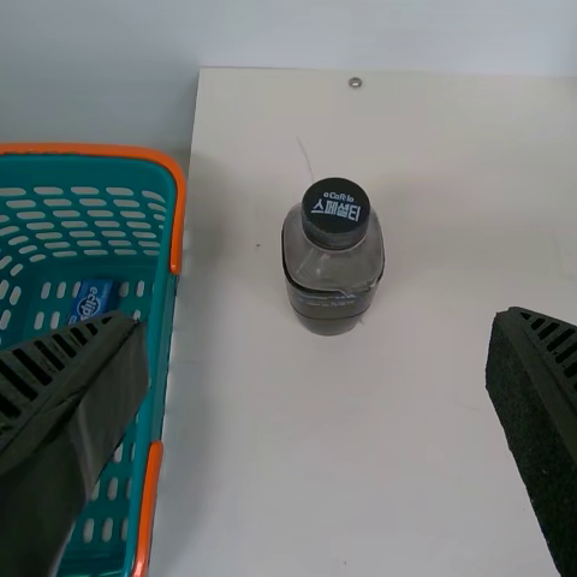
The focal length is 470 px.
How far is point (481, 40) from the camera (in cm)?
49.2
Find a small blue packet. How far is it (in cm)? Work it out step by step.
Position in the image: (91, 301)
Edges: (74, 298), (108, 307)
Size in the image = √((108 − 74)² + (307 − 298)²) = 35 px
Actual size ≈ 4.1 cm
Depth = focal length × actual size / size in the image = 470 × 4.1 / 35 = 55.1 cm
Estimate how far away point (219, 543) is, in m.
0.34
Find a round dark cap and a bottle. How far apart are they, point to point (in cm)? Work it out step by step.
Round dark cap: at (334, 204), depth ≈ 26.4 cm
Bottle: at (332, 249), depth ≈ 27.0 cm
Gap across the image ≈ 2.5 cm
Depth gap = 27.0 − 26.4 = 0.6 cm
Distance = √(gap across the image² + depth gap²) = √(2.5² + 0.6²) = 2.6 cm
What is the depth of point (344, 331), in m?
0.40
